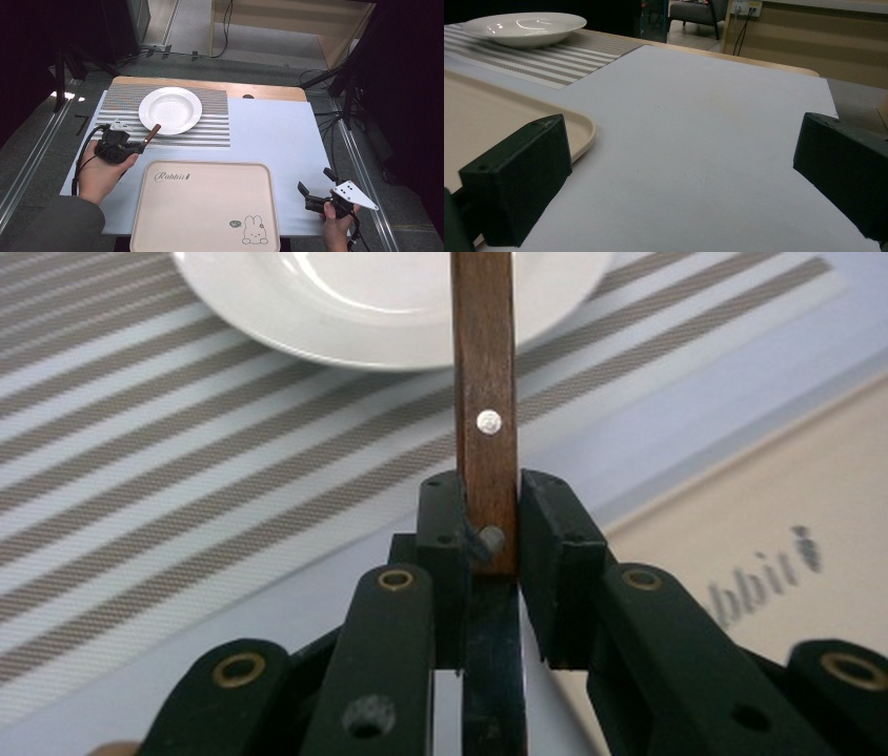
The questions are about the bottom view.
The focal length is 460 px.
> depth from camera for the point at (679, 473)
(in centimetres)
Approximately 20.5 cm.
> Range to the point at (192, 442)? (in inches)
Approximately 7.9 in.
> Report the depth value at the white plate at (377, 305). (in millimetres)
Approximately 221 mm.
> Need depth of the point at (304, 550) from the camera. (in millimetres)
Approximately 186 mm.
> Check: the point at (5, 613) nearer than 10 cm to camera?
No.
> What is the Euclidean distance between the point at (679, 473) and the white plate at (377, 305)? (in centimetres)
Approximately 16.2 cm.
